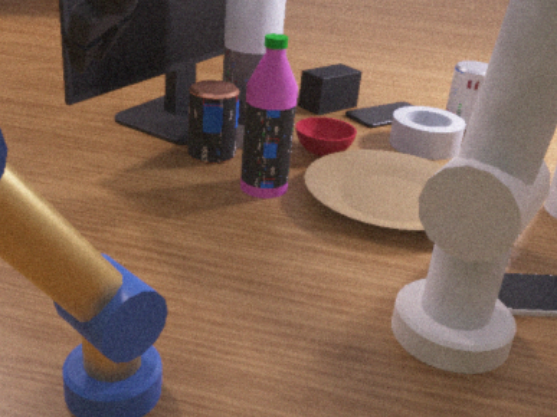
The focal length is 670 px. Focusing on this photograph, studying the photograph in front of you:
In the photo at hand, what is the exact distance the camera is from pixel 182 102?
1.150 meters

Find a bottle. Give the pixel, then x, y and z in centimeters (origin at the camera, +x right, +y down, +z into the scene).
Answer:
[269, 122], at (-1.3, -11.2, 87.2)

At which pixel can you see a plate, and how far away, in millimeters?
(372, 186), 979 millimeters

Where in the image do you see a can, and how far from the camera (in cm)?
(212, 121), 96.9 cm

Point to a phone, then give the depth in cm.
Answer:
[376, 114], 123.3 cm

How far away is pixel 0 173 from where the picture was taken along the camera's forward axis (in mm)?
378

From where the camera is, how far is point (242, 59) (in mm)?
999

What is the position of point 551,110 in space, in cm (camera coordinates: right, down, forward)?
(21.5, -7.8, 54.4)

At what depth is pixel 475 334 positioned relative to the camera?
648mm

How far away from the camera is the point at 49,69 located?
52.38 inches

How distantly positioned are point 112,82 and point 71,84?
0.081 m

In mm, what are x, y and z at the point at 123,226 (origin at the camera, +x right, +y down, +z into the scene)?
(-195, 22, 826)

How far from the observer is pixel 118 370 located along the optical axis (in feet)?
1.777

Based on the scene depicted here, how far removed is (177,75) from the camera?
1.115 metres

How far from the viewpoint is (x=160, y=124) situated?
1101 mm
